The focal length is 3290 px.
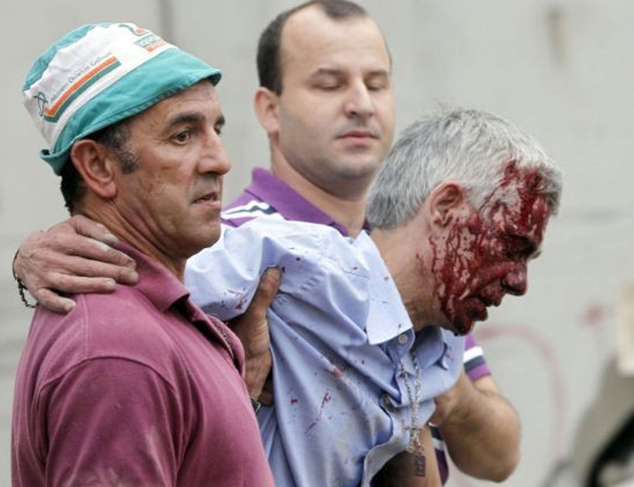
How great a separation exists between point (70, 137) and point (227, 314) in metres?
0.99

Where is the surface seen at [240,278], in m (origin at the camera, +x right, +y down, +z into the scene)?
(-0.14, 0.07, 6.22)

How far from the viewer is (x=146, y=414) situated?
4.89 meters

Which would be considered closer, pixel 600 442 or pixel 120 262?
pixel 120 262

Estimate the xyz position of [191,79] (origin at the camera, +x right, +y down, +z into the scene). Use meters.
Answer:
(-0.21, -0.27, 5.42)

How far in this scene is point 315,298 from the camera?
6.41 metres

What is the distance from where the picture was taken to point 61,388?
4.86m

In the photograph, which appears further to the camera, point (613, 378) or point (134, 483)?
point (613, 378)

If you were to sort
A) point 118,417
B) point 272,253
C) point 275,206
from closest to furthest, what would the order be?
1. point 118,417
2. point 272,253
3. point 275,206

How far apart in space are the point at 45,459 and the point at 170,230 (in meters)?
0.51

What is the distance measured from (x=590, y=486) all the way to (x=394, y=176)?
741 cm

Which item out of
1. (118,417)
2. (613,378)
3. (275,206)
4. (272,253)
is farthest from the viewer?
(613,378)

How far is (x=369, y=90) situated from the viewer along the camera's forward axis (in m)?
8.59

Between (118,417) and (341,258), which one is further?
(341,258)

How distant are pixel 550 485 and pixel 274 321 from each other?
7213mm

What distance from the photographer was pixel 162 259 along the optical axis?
5.49m

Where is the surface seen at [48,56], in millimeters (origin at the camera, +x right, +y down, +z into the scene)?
(-445, -310, 5465)

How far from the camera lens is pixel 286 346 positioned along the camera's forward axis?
255 inches

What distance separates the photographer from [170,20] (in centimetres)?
1040

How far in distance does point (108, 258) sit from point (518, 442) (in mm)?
3309

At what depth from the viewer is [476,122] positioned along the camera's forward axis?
23.2ft

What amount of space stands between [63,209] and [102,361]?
15.8ft

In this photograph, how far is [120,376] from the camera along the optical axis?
16.0 ft
